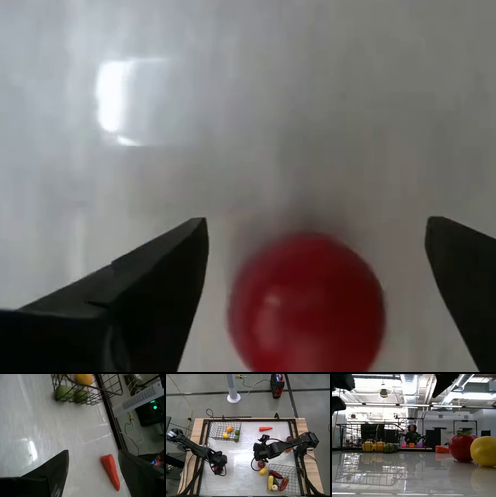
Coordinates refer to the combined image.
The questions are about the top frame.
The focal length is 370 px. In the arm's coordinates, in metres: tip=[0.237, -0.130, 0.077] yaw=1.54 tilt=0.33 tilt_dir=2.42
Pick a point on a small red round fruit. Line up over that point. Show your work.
Small red round fruit: pixel (305, 303)
Where the gripper would land: (268, 191)
Error right in the image: about 0.006 m
Error up in the image: about -0.038 m
Image right, in the arm's axes = (cos(yaw), sin(yaw)) = (cos(1.54), sin(1.54)) = (0.031, 1.000)
Image up, in the arm's axes = (-sin(yaw), cos(yaw)) = (-1.000, 0.031)
Move = error right * image right + error up * image up = 0.006 * (0.031, 1.000) + (-0.038) * (-1.000, 0.031) = (0.038, 0.005) m
New position = tip + move = (0.237, -0.130) + (0.038, 0.005) = (0.275, -0.125) m
Length of the move = sqrt(0.038^2 + 0.005^2) = 0.038 m
Already lined up (within 0.02 m)? 0.038 >= 0.02, so no
